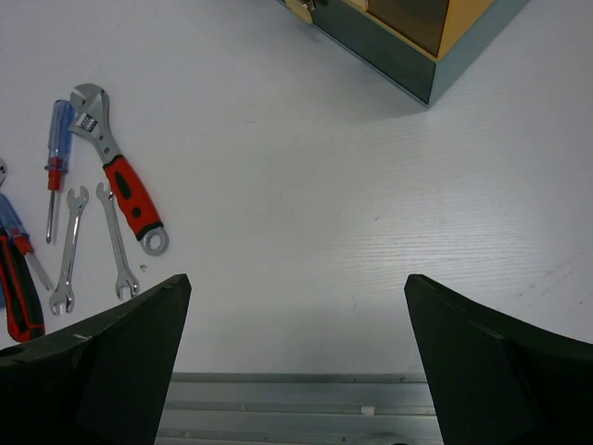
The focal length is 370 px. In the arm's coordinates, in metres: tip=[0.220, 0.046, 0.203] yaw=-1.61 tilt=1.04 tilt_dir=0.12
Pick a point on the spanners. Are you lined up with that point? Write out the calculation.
Spanners: pixel (67, 252)
Going straight down, the gripper lands at: (355, 285)
Offset right in the image ≈ -0.349 m
Offset up in the image ≈ 0.042 m
Image right, in the arm's axes = (cos(yaw), sin(yaw)) = (cos(-1.61), sin(-1.61)) = (-0.039, -0.999)
Image up, in the arm's axes = (-sin(yaw), cos(yaw)) = (0.999, -0.039)
Move = offset right · image right + offset up · image up = -0.349 · (-0.039, -0.999) + 0.042 · (0.999, -0.039) = (0.056, 0.347) m
Goal = tip + move = (0.220, 0.046) + (0.056, 0.347) = (0.276, 0.393) m
Distance to move = √(0.056² + 0.347²) = 0.351 m
Lined up (within 0.02 m)? 0.351 ≥ 0.02, so no
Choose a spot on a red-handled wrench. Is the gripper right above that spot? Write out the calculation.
Red-handled wrench: pixel (123, 182)
Going straight down, the gripper lands at: (355, 285)
Offset right in the image ≈ -0.261 m
Offset up in the image ≈ 0.120 m
Image right, in the arm's axes = (cos(yaw), sin(yaw)) = (cos(-1.61), sin(-1.61)) = (-0.039, -0.999)
Image up, in the arm's axes = (-sin(yaw), cos(yaw)) = (0.999, -0.039)
Move = offset right · image right + offset up · image up = -0.261 · (-0.039, -0.999) + 0.120 · (0.999, -0.039) = (0.130, 0.256) m
Goal = tip + move = (0.220, 0.046) + (0.130, 0.256) = (0.350, 0.302) m
Distance to move = √(0.130² + 0.256²) = 0.287 m
Lined up (within 0.02 m)? 0.287 ≥ 0.02, so no
